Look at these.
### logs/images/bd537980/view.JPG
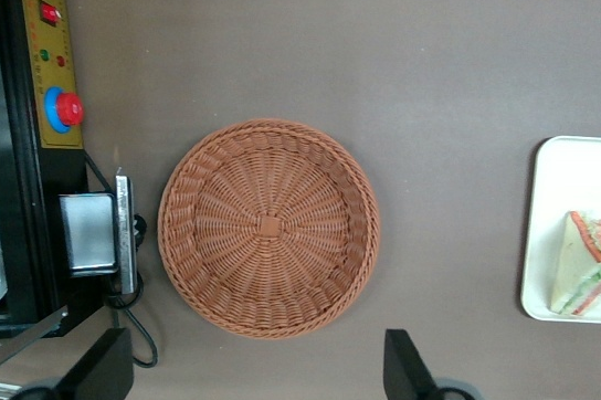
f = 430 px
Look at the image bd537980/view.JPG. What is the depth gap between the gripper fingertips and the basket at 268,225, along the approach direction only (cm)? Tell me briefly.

The basket at 268,225 is 43.1 cm ahead.

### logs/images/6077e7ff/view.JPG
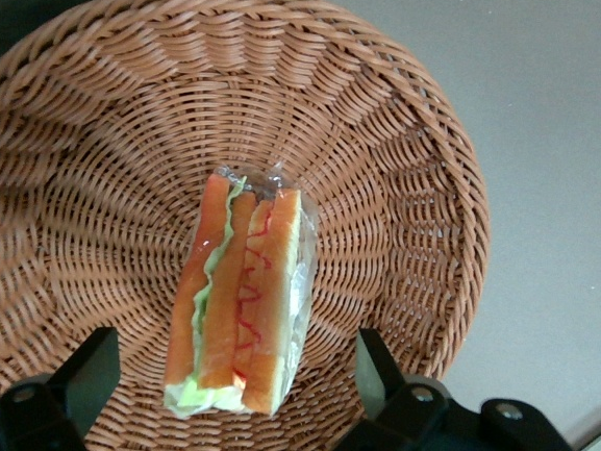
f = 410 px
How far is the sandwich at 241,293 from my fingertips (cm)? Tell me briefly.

I'd put it at 1.7 cm.

